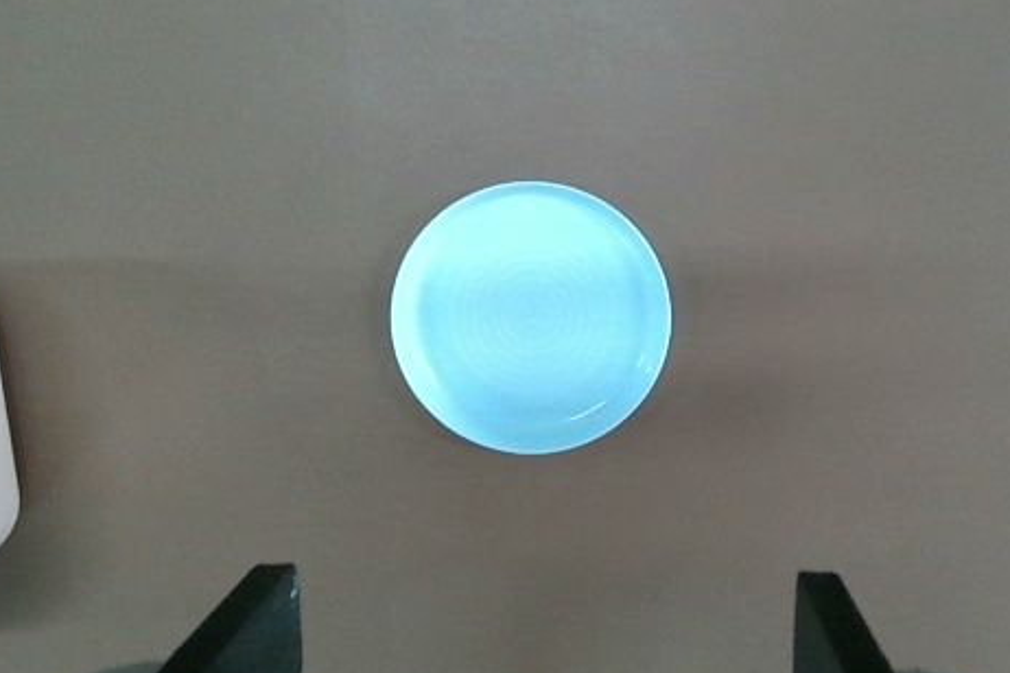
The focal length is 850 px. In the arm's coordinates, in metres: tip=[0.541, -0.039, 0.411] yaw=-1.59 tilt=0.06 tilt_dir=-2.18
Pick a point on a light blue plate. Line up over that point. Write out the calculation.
Light blue plate: pixel (530, 296)
Spot straight below the gripper: (558, 281)
Error right in the picture ≈ -0.019 m
Error up in the picture ≈ -0.009 m
Picture right, in the arm's axes = (cos(yaw), sin(yaw)) = (cos(-1.59), sin(-1.59)) = (-0.019, -1.000)
Picture up, in the arm's axes = (-sin(yaw), cos(yaw)) = (1.000, -0.019)
Move = error right * picture right + error up * picture up = -0.019 * (-0.019, -1.000) + (-0.009) * (1.000, -0.019) = (-0.009, 0.019) m
Goal = tip + move = (0.541, -0.039) + (-0.009, 0.019) = (0.532, -0.020) m
Distance to move = sqrt((-0.009)^2 + 0.019^2) = 0.021 m
Lined up to begin with (within 0.02 m)? 0.021 >= 0.02, so no
